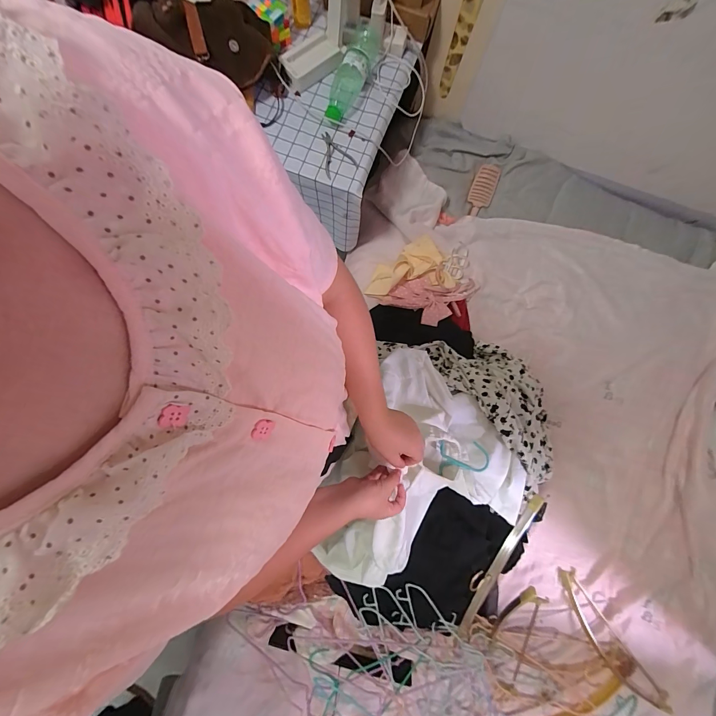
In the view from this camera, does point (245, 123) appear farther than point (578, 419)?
No

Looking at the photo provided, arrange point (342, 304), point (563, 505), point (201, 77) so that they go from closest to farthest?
point (201, 77) → point (342, 304) → point (563, 505)

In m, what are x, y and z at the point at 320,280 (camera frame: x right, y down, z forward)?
(-0.038, -0.079, 0.325)

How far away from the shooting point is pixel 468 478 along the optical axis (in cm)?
65.5

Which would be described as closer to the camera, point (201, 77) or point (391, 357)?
point (201, 77)

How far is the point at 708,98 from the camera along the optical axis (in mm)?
733

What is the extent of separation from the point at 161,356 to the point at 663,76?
1.169 m

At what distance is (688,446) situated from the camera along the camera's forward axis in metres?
0.881

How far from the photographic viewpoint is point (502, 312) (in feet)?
3.094

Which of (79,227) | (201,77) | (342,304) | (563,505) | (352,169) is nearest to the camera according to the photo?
(79,227)

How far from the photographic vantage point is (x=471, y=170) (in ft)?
3.180

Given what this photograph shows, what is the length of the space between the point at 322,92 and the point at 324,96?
0.041 ft

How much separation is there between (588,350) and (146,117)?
3.624ft

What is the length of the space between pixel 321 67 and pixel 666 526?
4.643 feet

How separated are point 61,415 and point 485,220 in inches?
41.23

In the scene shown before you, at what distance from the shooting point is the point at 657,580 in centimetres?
82.8

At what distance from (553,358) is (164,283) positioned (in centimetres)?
102.2

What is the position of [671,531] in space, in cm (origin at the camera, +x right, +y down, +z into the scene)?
(83.3, 46.1, 85.2)

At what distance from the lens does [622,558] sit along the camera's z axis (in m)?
0.850

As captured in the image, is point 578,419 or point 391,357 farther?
point 578,419

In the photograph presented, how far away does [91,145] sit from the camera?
0.458 feet

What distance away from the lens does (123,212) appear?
0.154m

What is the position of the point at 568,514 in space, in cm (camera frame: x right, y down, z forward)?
(56.9, 42.4, 86.6)
